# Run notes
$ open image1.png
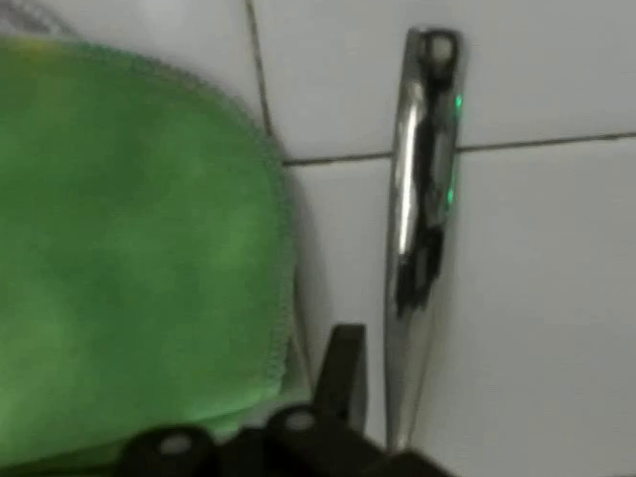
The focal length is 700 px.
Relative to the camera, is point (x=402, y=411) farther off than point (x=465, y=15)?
yes
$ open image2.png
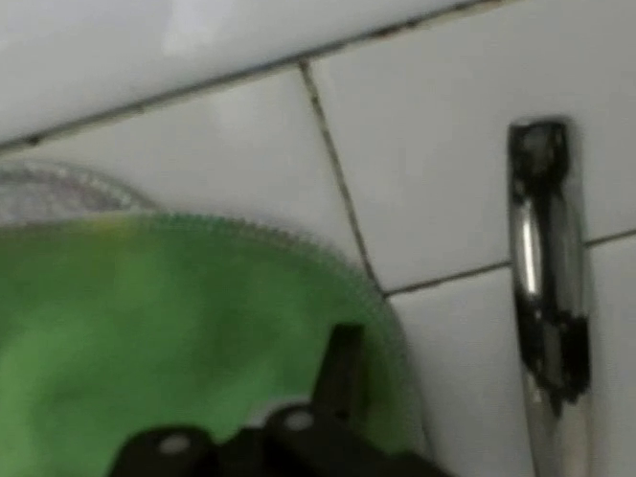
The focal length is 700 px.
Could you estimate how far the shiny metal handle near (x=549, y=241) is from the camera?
roughly 14.8 cm
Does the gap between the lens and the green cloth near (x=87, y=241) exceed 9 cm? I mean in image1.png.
yes
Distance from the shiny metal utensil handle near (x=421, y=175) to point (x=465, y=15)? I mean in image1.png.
roughly 4.1 cm
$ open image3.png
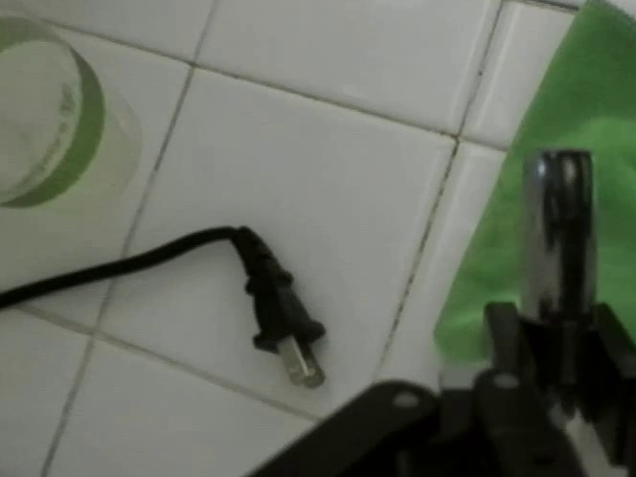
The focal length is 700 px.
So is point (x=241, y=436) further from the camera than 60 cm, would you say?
no
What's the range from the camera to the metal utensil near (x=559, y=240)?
roughly 15.1 cm
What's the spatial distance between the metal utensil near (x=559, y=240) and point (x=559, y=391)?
roughly 3.4 cm
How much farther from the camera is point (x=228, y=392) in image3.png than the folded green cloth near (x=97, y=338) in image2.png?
10.3 cm
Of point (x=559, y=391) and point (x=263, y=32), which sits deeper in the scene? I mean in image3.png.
point (x=263, y=32)
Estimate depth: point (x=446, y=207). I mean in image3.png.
roughly 24.9 cm
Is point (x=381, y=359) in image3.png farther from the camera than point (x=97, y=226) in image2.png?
yes
